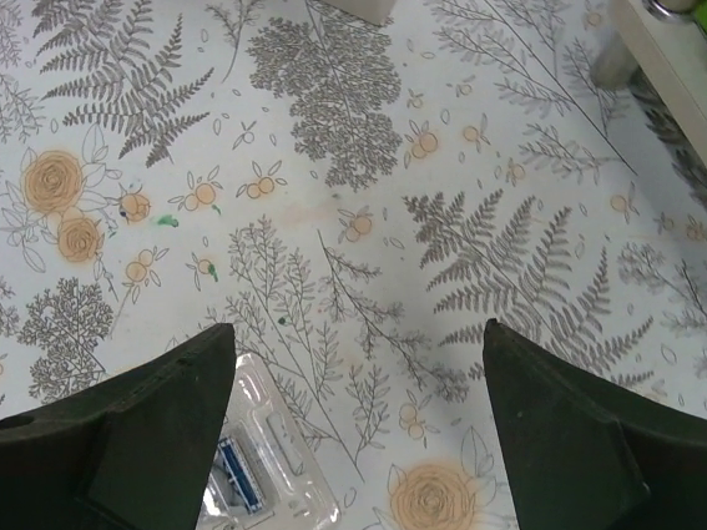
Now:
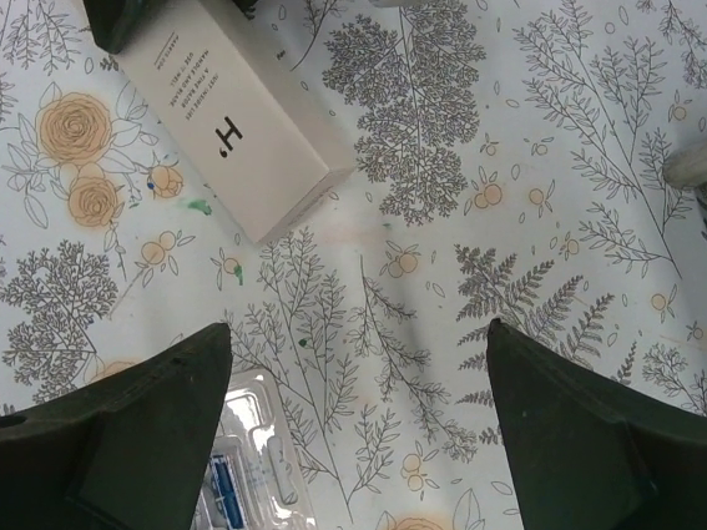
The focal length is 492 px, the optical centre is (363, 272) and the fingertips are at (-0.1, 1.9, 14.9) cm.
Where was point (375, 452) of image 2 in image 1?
[371, 409]
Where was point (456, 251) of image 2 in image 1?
[406, 203]
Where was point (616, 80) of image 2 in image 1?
[523, 6]
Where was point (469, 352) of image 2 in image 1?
[439, 294]
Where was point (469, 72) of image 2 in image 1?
[381, 39]
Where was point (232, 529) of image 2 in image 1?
[250, 506]
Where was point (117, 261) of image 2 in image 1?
[108, 286]
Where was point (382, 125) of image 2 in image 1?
[312, 107]
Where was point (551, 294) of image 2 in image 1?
[507, 221]
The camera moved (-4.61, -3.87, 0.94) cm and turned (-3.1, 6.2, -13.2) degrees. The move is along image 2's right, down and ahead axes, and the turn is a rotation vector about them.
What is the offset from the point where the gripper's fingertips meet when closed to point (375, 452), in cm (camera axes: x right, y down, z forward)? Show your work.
Match in image 1: (371, 409)
Lens distortion: small
With the camera's turn undone = (371, 409) rotated by (3.1, -6.2, 13.2) degrees = (290, 374)
Shift in x = 290 - 375 = -85 px
Pixels from centre = 290 - 363 = -73 px
Depth = (focal length * move right - pixels from centre * move ahead) / shift = (492 * (-4.61) - (-73) * 0.94) / (-85) = (-2268.12 - (-68.62)) / (-85) = -2199.5 / (-85) = 25.9 cm
Right of the camera = (x - centre x) * depth / focal length = (375 - 363) * 25.9 / 492 = 0.6 cm
Down from the camera = (y - centre y) * depth / focal length = (452 - 272) * 25.9 / 492 = 9.5 cm
Offset = (right, down, depth) - fingertips = (0.6, 9.5, 25.9) - (-0.1, 1.9, 14.9) = (0.7, 7.6, 11.0) cm
Between the fingers? no
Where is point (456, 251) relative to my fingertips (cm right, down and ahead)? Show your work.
Match in image 1: (406, 203)
Lens distortion: small
With the camera's turn undone = (406, 203) rotated by (3.1, -6.2, 13.2) degrees = (371, 182)
Shift in x = 371 - 456 = -85 px
Pixels from centre = 371 - 363 = 8 px
Depth = (focal length * move right - pixels from centre * move ahead) / shift = (492 * (-4.61) - 8 * 0.94) / (-85) = (-2268.12 - 7.52) / (-85) = -2275.64 / (-85) = 26.8 cm
Right of the camera = (x - centre x) * depth / focal length = (456 - 363) * 26.8 / 492 = 5.1 cm
Down from the camera = (y - centre y) * depth / focal length = (251 - 272) * 26.8 / 492 = -1.1 cm
Offset = (right, down, depth) - fingertips = (5.1, -1.1, 26.8) - (-0.1, 1.9, 14.9) = (5.2, -3.0, 11.9) cm
Between the fingers? no
